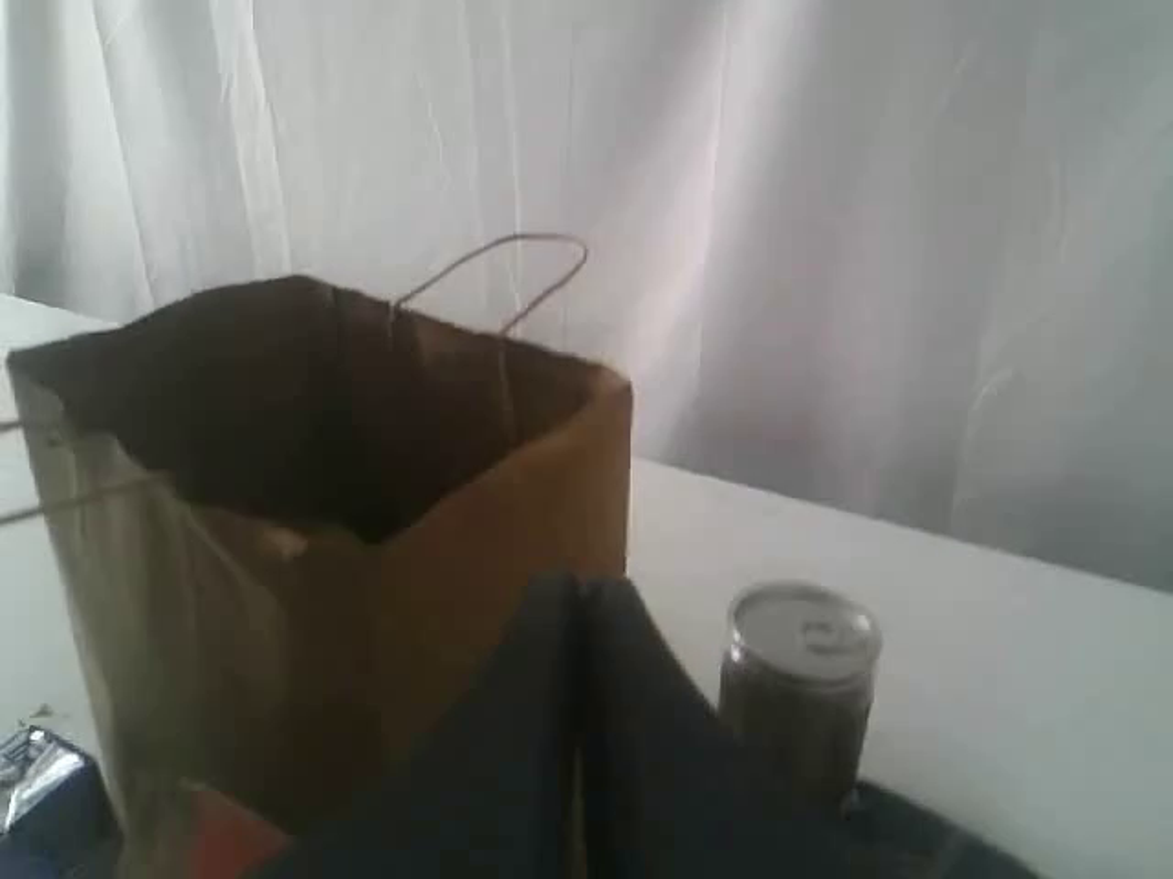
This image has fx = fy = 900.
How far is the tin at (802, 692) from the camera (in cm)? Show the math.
Real size ≈ 7.3 cm
Edges: (721, 680), (871, 703)
Size in the image = sqrt((871 - 721)^2 + (703 - 680)^2) = 152 px
Depth = focal length * real size / size in the image = 900 * 7.3 / 152 = 43.2 cm
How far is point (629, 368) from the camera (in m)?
0.901
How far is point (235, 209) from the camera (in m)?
1.033
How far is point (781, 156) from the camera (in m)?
0.749
